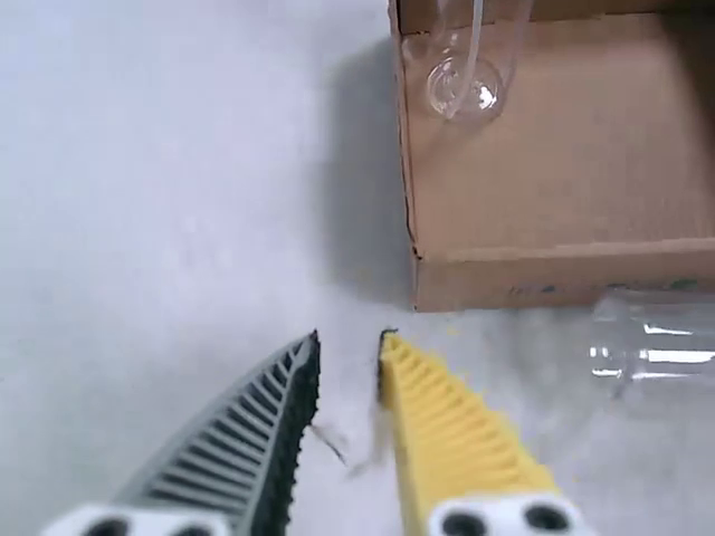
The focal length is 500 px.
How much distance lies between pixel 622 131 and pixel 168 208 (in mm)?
204

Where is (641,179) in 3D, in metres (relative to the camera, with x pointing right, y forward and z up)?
(0.115, 0.206, 0.037)

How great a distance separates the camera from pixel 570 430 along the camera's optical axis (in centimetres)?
17.3

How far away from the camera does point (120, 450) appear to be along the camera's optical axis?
0.191 m

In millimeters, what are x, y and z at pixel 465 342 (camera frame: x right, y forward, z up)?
(40, 189, -27)

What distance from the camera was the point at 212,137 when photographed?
0.246 m

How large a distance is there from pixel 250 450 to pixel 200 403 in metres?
0.113

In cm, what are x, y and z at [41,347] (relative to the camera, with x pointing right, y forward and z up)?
(-13.3, 21.2, -3.2)

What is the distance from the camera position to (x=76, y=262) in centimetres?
22.6

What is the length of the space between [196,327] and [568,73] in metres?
0.202

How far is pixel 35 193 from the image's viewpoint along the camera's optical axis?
24.6 centimetres

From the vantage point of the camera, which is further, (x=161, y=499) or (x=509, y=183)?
(x=509, y=183)

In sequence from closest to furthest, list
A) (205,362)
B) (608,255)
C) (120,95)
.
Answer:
(608,255) < (205,362) < (120,95)

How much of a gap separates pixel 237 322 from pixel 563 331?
0.126 metres

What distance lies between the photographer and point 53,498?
187 mm

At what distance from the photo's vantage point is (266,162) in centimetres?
23.5

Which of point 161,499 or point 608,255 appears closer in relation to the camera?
point 161,499

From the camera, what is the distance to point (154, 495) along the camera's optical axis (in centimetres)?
8.0

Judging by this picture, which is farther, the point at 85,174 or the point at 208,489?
the point at 85,174

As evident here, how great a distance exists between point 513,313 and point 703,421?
0.070m

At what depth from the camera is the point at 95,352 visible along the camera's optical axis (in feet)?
0.682

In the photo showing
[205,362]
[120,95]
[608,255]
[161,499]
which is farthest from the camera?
[120,95]

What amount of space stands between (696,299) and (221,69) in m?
0.242
